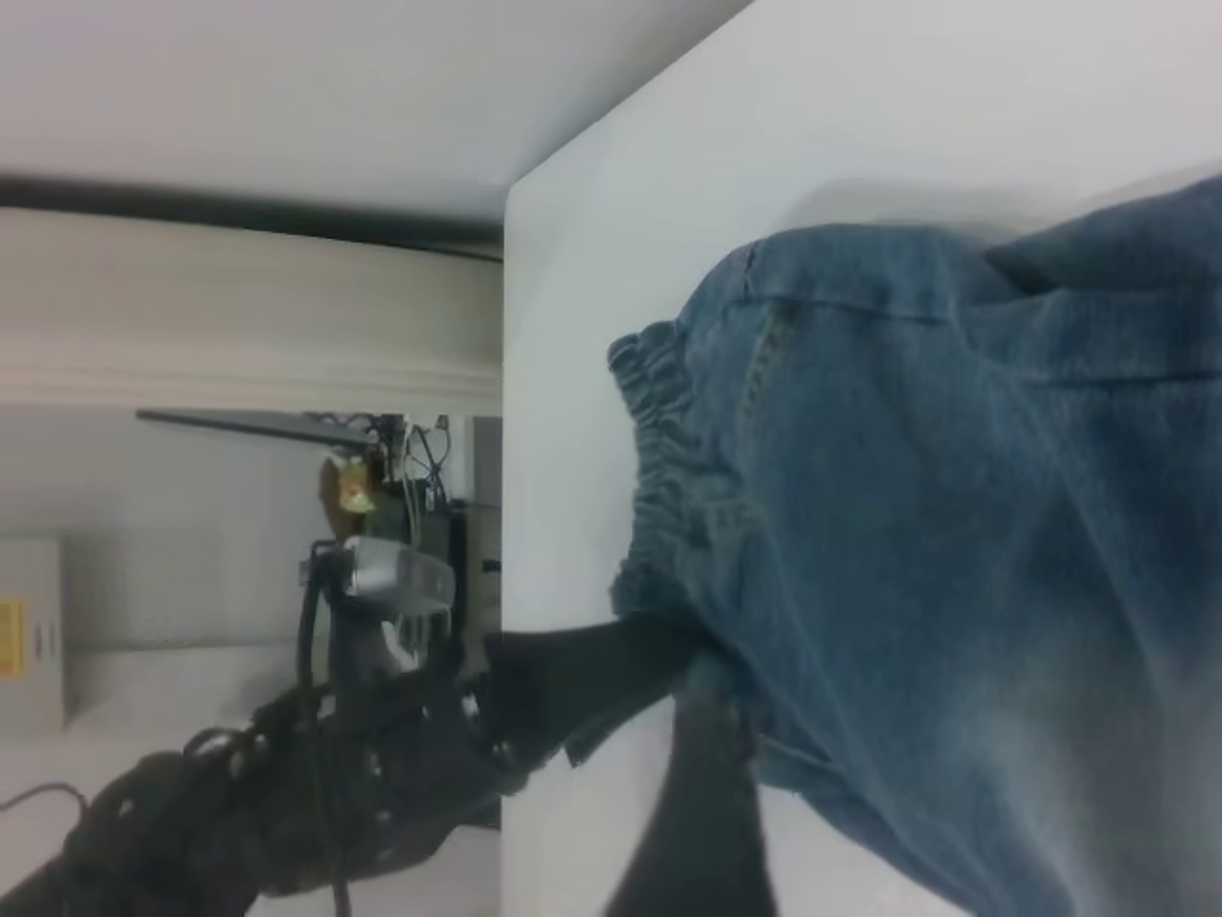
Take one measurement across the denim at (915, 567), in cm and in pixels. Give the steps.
Real size ≈ 20.6 cm
Edge pixels: (915, 228), (915, 877)
Apparent size = 877 - 228 = 649 px
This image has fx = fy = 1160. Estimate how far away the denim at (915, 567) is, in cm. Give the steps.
Distance from the camera = focal length · real size / apparent size = 1160 · 20.6 / 649 = 36.8 cm
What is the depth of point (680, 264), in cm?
57.7
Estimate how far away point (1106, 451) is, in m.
0.27
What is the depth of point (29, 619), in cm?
352.4
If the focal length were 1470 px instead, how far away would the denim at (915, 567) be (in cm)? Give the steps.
Distance from the camera = focal length · real size / apparent size = 1470 · 20.6 / 649 = 46.7 cm
